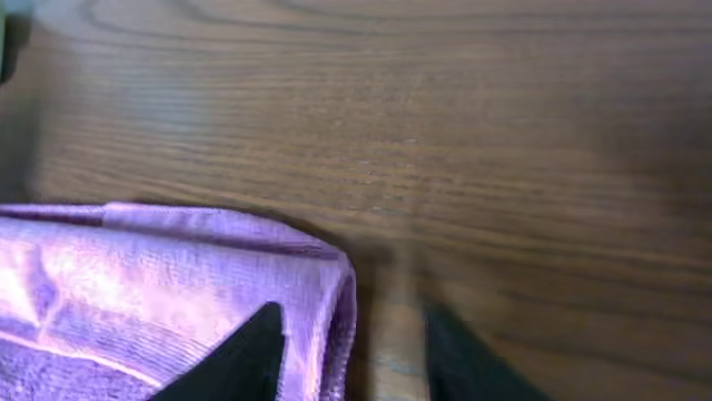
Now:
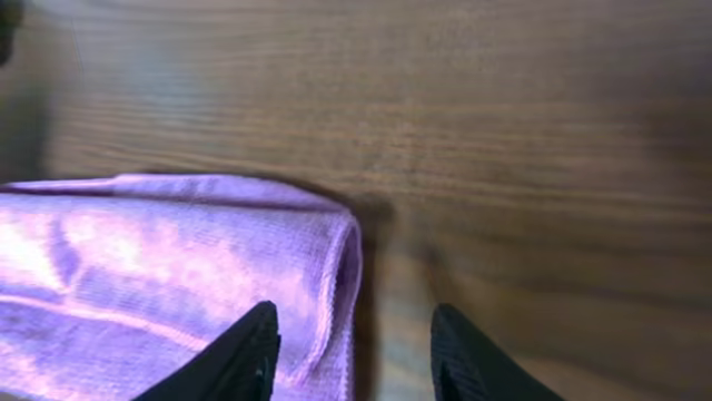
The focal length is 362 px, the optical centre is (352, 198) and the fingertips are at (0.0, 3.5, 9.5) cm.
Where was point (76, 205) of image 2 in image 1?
[59, 234]
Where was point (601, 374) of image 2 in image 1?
out of view
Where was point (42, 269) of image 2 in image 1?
[18, 299]
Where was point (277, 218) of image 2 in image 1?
[268, 263]
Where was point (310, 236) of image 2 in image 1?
[302, 286]
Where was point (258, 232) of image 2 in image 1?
[248, 277]
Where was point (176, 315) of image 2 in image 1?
[155, 358]
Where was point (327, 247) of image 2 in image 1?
[319, 301]
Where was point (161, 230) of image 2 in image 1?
[146, 267]
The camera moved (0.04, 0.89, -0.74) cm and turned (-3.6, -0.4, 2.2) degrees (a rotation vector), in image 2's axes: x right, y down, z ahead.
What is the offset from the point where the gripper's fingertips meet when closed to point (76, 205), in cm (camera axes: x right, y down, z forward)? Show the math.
Match in image 1: (59, 234)
Lens distortion: small
Corrected for the turn = (59, 234) rotated by (3.6, 0.4, -2.2) degrees = (66, 222)
Parallax in y = 222 − 205 = 17 px
Pixels from centre = 222 − 198 = 24 px
Depth = (focal length × move down − pixels from centre × move ahead) ÷ parallax = (362 × 0.89 − 24 × (-0.74)) ÷ 17 = (322.18 − (-17.76)) ÷ 17 = 339.94 ÷ 17 = 20.0 cm
Right of the camera ≈ -15.5 cm
Down from the camera ≈ 0.4 cm
Offset = (right, down, depth) − fingertips = (-15.5, 0.4, 20.0) − (0.0, 3.5, 9.5) = (-15.5, -3.1, 10.5) cm
Would closing now pinch that exact spot? no
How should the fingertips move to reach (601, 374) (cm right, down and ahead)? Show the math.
Match in image 1: out of view, so can't triangulate
Depth ≈ 12.5 cm
Right of the camera = (x − centre x) × depth ÷ focal length = (601 − 352) × 12.5 ÷ 362 = 8.6 cm
Down from the camera = (y − centre y) × depth ÷ focal length = (374 − 198) × 12.5 ÷ 362 = 6.1 cm
Offset = (right, down, depth) − fingertips = (8.6, 6.1, 12.5) − (0.0, 3.5, 9.5) = (8.6, 2.6, 3.0) cm
Would closing now pinch that exact spot? no
